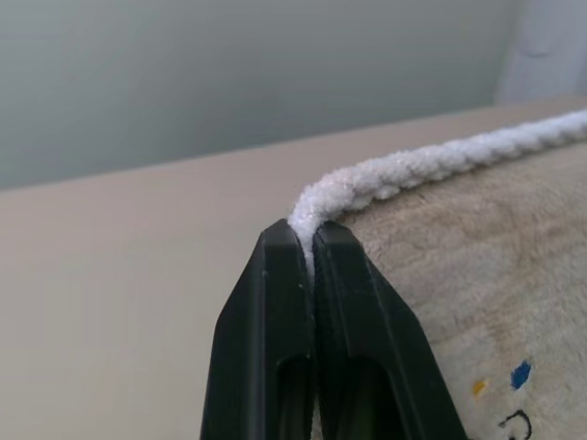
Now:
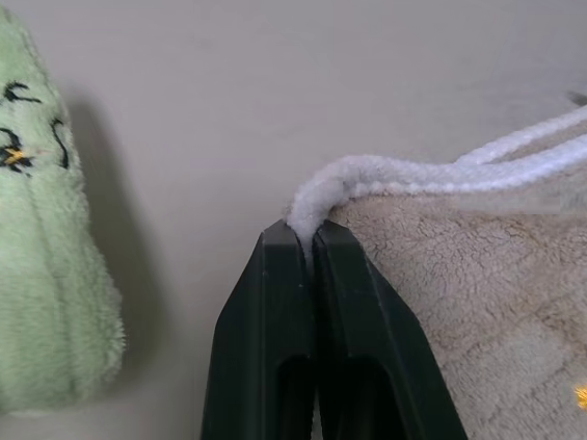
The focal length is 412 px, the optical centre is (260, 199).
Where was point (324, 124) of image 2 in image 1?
out of view
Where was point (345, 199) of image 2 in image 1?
moved
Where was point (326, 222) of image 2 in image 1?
on the gripper
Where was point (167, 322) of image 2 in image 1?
out of view
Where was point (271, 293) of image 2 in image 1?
on the gripper
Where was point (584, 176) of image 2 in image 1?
out of view
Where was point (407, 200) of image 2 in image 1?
moved
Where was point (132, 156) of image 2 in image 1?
out of view
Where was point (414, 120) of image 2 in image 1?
out of view
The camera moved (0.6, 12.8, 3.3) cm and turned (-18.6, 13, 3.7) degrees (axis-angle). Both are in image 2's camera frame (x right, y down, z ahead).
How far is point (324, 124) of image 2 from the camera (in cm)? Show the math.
Same point in image 1: out of view, so can't triangulate
Estimated depth ~ 20.7 cm
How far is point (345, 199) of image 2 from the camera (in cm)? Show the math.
Same point in image 1: it moved, so can't triangulate
Estimated depth ~ 10.3 cm
